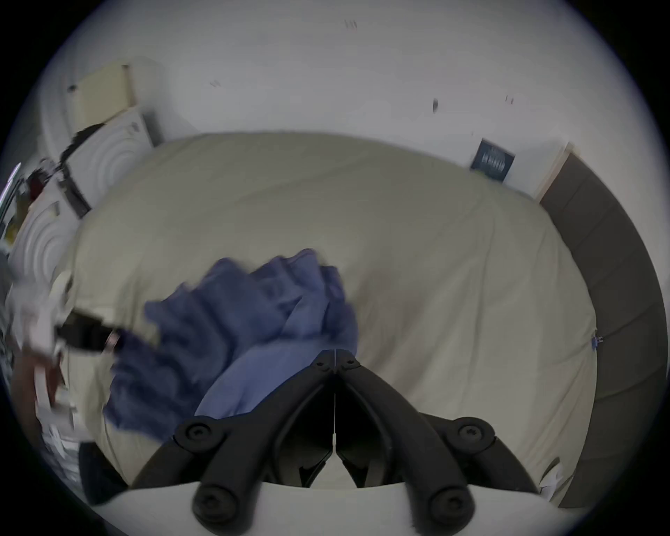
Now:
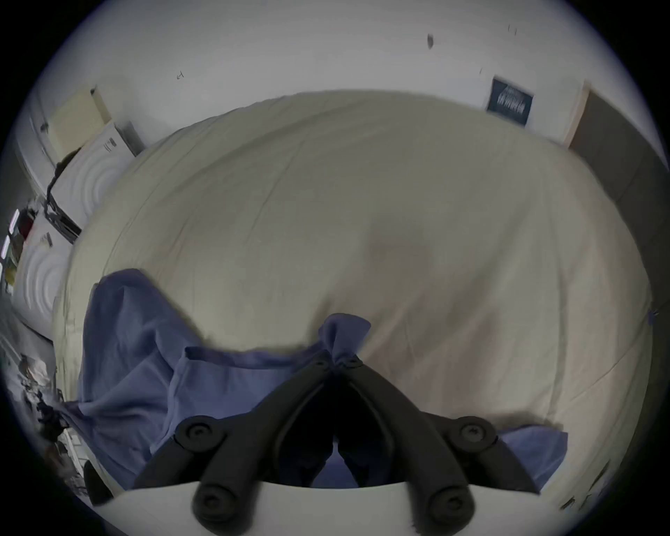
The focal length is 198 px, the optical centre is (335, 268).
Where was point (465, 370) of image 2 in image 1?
[406, 349]
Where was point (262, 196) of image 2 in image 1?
[298, 235]
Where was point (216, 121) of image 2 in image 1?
[245, 142]
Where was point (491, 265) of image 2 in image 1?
[429, 297]
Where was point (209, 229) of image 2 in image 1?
[259, 250]
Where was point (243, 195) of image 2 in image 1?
[283, 231]
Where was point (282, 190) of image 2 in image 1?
[311, 234]
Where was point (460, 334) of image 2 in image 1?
[404, 331]
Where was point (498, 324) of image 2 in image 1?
[428, 329]
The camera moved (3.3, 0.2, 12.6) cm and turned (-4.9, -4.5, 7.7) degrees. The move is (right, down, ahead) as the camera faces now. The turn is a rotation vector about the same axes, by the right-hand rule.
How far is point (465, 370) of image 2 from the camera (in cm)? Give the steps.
Match in image 1: (406, 349)
Lens distortion: too large to triangulate
Estimated depth ≈ 10.4 cm
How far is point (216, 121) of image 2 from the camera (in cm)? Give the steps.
Match in image 1: (245, 142)
Lens distortion: too large to triangulate
Estimated depth ≈ 43.4 cm
